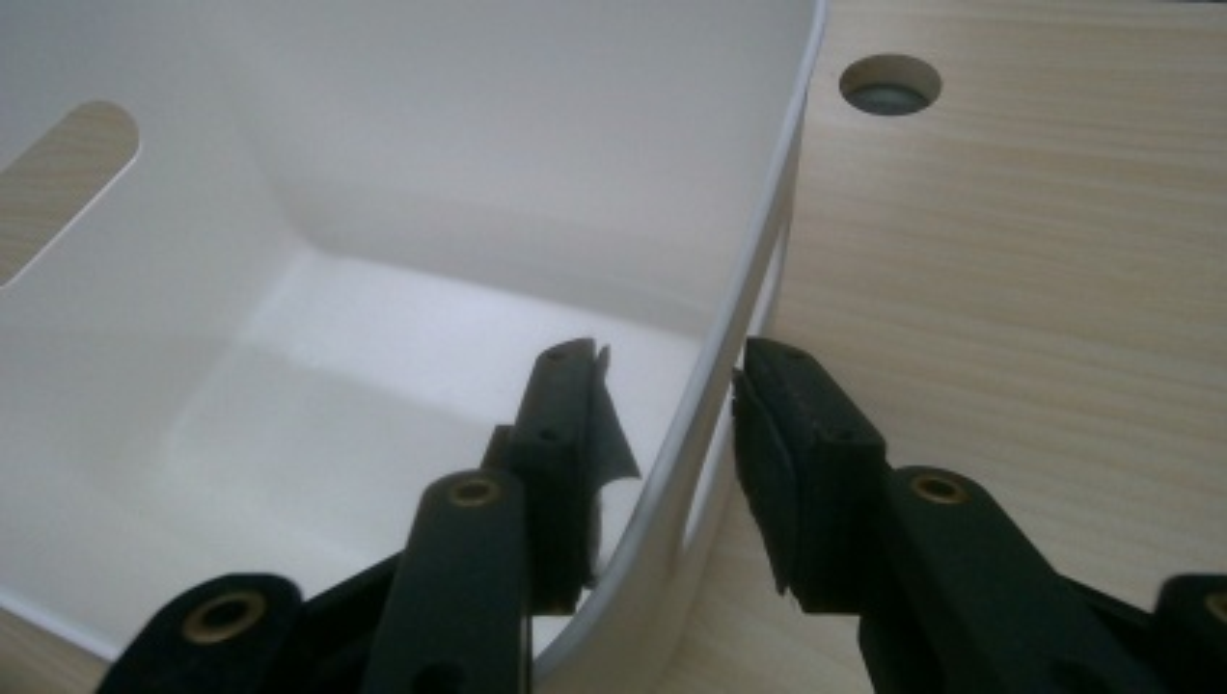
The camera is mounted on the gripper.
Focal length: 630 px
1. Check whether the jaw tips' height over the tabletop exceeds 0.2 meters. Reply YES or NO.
NO
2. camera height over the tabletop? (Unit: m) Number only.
0.229
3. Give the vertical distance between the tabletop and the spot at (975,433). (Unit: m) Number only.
0.000
